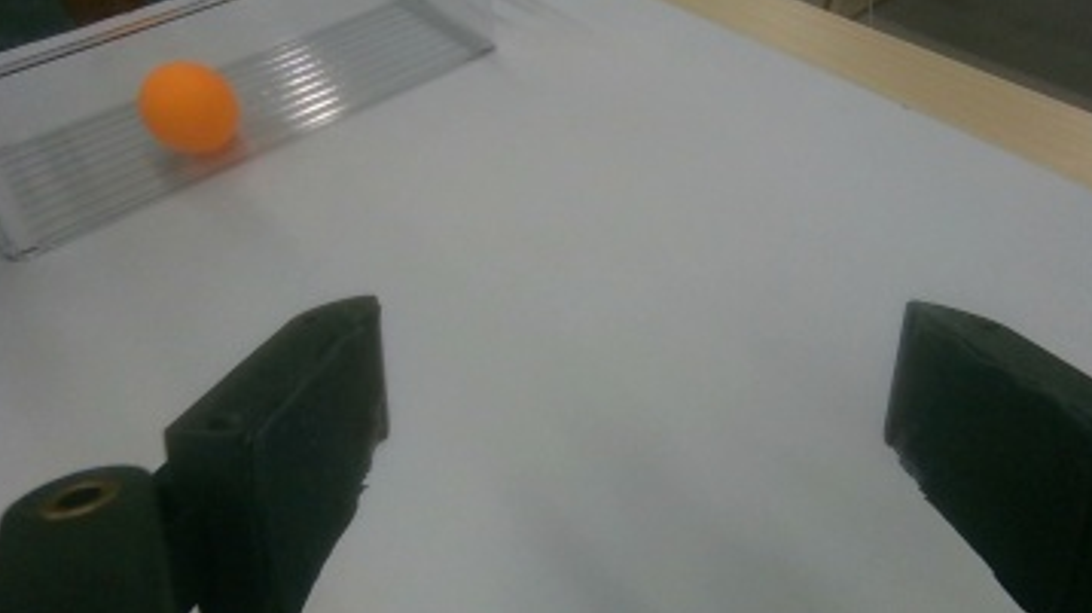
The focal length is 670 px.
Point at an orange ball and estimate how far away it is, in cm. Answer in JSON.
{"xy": [187, 105], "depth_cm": 29.0}
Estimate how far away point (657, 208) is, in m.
0.283
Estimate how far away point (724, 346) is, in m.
0.235
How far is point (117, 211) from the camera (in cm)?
29.1
